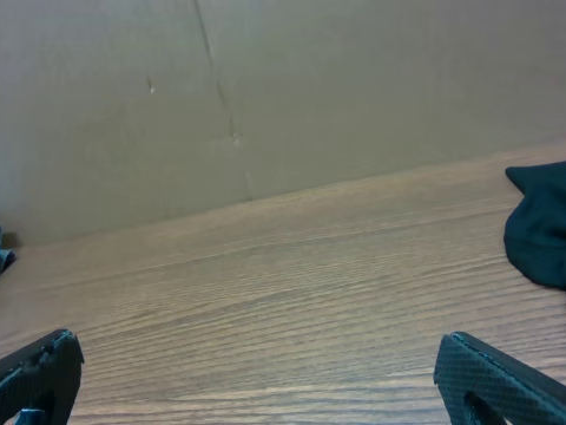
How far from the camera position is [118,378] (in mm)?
351

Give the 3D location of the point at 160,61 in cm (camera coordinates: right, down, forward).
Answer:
(-17.9, -21.9, 54.5)

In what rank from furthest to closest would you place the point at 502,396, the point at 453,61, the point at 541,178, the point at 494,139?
the point at 494,139 > the point at 453,61 > the point at 541,178 > the point at 502,396

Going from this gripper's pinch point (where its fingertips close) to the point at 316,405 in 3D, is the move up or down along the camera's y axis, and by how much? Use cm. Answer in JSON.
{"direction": "down", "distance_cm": 10.9}

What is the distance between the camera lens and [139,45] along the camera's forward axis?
0.54 metres

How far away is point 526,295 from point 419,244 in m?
0.12

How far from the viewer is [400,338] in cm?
32.4

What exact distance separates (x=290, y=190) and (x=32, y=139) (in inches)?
16.96

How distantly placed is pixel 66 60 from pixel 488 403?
2.111ft

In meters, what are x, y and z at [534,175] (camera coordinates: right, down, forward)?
(0.317, -0.047, 0.501)

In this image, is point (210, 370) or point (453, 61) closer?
point (210, 370)

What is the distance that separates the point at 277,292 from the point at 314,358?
0.333 ft

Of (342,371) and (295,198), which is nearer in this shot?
(342,371)

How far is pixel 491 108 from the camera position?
57.4 centimetres

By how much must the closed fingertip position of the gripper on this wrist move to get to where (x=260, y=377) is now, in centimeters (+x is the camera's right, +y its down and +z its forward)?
(-1.3, 10.3, 22.5)

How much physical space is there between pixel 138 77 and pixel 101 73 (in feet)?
0.18

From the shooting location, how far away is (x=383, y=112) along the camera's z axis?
0.58 metres

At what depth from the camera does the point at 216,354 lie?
1.153 ft

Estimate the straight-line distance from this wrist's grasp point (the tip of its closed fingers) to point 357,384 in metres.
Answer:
0.23

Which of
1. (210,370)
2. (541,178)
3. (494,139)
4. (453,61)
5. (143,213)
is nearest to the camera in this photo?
(210,370)

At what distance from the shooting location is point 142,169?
620mm

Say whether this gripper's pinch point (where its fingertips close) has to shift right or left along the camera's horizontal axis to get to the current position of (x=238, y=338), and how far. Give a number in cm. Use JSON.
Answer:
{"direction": "left", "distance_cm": 3.7}

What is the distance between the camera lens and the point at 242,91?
0.56m

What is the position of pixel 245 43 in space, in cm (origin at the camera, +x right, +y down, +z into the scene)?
(-5.3, -23.9, 53.6)

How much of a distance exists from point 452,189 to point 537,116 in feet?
0.62

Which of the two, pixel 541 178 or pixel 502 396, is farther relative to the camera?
pixel 541 178

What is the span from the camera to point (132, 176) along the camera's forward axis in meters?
0.62
